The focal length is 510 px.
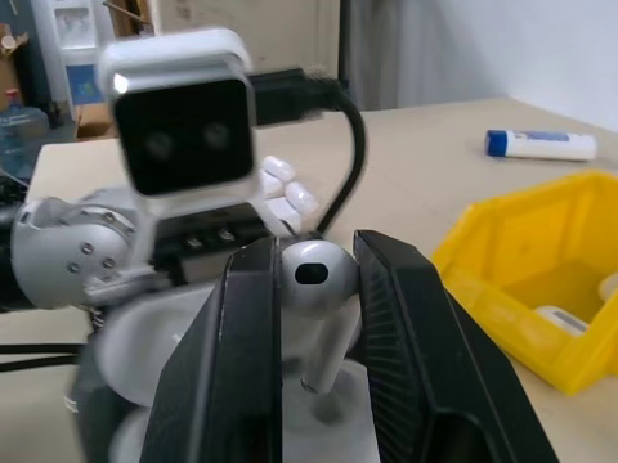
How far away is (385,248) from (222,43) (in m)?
0.095

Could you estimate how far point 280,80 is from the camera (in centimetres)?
16.4

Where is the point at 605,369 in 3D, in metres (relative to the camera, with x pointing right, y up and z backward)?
(0.169, -0.079, -0.296)

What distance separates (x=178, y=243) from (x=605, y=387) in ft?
0.864

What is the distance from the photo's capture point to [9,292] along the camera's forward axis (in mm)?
239

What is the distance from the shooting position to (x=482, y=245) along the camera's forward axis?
0.348 m

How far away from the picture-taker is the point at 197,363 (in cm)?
6.4

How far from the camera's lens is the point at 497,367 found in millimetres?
65

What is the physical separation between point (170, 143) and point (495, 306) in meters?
0.231

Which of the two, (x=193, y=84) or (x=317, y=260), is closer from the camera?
(x=317, y=260)

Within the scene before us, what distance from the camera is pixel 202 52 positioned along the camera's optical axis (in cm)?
14.7

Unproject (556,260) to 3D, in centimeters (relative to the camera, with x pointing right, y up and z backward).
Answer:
(19.5, -2.2, -40.7)

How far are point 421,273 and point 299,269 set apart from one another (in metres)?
0.026

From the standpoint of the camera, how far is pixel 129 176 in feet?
0.513

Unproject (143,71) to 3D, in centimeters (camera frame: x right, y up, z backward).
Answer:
(-4.7, 4.6, -14.2)

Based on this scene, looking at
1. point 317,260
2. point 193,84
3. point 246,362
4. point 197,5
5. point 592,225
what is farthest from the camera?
point 197,5

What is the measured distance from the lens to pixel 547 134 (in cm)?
66.4

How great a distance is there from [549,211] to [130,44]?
1.072 feet

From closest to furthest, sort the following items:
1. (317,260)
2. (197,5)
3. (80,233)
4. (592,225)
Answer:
1. (317,260)
2. (80,233)
3. (592,225)
4. (197,5)

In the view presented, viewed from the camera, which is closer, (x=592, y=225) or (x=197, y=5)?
(x=592, y=225)

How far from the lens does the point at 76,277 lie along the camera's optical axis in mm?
234

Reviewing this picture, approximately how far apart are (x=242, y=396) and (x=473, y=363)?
2.9 centimetres

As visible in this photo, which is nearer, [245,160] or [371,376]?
[371,376]
